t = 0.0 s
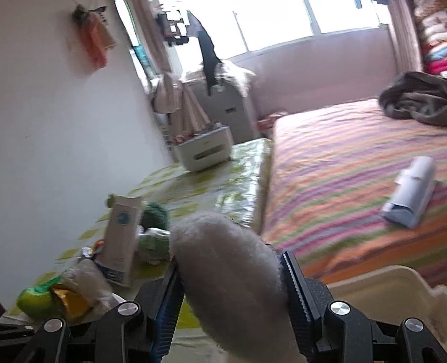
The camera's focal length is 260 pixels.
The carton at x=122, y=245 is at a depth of 37.2 centimeters.
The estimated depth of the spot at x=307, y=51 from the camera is 235.2 centimeters.
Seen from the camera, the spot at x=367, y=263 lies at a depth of 25.0 centimeters.
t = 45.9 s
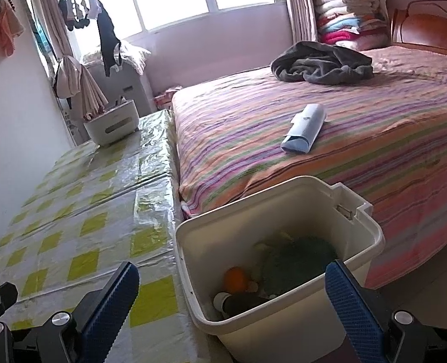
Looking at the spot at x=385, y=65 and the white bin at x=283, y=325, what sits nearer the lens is the white bin at x=283, y=325.
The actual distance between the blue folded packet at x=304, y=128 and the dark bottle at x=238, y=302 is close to 30.0 centimeters.
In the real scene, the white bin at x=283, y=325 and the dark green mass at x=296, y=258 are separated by 9.6 centimeters, point to point.
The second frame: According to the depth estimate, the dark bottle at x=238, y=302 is 34.2 centimeters from the camera.
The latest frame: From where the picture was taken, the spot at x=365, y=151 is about 40.5 centimeters away.
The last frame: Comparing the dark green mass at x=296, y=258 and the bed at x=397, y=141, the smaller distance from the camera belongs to the dark green mass.
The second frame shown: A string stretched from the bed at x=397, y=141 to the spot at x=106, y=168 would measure 71.5 centimeters.
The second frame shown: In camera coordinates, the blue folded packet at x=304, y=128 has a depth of 42.1 centimeters.
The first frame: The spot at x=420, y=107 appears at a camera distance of 63.1 centimeters.
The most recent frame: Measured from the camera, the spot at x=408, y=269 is 49.9 centimeters away.
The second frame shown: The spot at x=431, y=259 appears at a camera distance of 59.1 centimeters.
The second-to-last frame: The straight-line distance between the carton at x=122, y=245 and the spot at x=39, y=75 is 97.3 centimeters.
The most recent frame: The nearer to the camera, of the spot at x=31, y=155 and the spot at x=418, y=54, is the spot at x=31, y=155.
